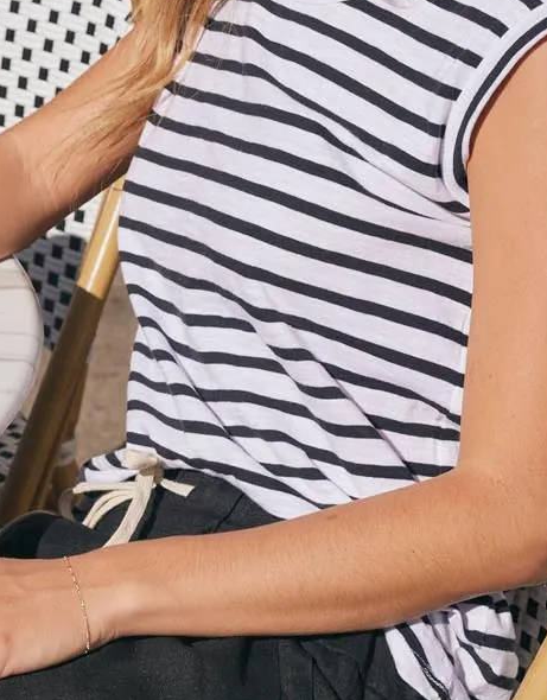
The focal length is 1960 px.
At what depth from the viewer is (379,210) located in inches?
63.1

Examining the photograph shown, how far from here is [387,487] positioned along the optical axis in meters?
1.62

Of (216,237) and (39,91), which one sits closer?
(216,237)

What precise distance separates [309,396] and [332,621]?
0.21 m

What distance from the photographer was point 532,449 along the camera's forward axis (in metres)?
1.46

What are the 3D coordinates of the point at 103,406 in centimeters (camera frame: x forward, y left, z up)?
(329, 28, -9)

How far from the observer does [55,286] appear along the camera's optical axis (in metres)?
2.29

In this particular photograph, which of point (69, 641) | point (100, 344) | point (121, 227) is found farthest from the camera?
point (100, 344)

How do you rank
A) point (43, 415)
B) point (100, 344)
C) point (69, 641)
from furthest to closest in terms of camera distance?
point (100, 344)
point (43, 415)
point (69, 641)

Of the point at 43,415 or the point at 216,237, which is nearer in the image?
the point at 216,237

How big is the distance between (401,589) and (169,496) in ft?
0.97

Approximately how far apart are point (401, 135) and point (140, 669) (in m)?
0.46

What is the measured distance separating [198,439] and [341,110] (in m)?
0.32

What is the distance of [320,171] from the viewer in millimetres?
1631

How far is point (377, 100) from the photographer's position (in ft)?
5.22

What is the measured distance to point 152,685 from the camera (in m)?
1.51

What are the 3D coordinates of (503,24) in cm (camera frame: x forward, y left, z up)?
(151, -18, 25)

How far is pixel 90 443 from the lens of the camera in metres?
3.16

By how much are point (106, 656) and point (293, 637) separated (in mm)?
155

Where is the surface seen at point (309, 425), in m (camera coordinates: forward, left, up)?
(1.65, -0.03, -0.06)

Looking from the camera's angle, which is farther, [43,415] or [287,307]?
[43,415]

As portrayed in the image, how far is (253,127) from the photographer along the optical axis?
5.55ft

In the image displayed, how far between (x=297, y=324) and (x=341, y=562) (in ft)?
0.78
